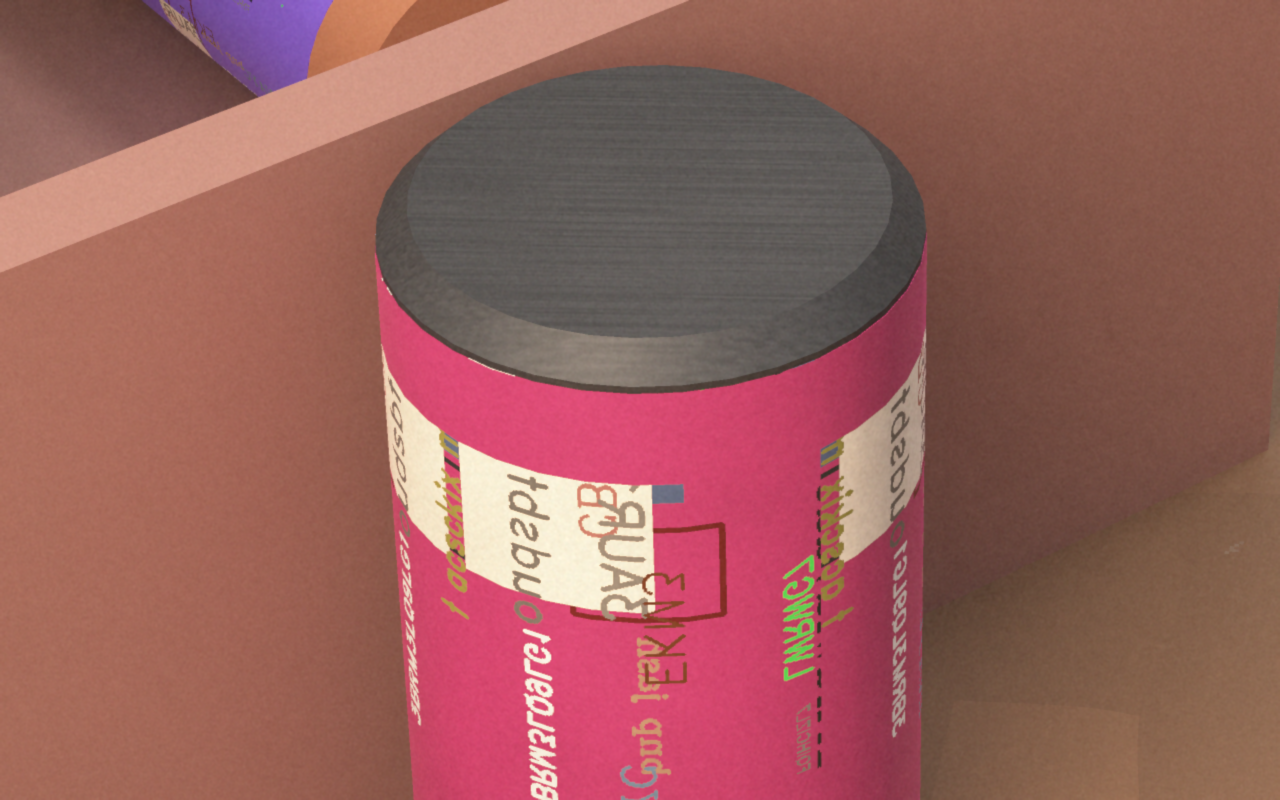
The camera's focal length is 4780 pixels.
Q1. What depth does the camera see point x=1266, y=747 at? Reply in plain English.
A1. Close to 26 inches.

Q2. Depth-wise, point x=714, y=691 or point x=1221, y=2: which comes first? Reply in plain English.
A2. Point x=714, y=691 is nearer the lens.

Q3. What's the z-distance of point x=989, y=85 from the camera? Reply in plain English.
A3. Estimated at 26 inches.

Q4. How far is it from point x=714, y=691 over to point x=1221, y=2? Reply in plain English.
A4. 6 inches or so.

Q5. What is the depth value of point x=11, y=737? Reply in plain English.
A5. 24 inches.

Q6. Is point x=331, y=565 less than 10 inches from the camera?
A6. No

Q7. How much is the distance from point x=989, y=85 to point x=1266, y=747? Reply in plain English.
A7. approx 4 inches

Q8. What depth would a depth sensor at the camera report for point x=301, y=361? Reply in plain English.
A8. It's roughly 24 inches from the lens.

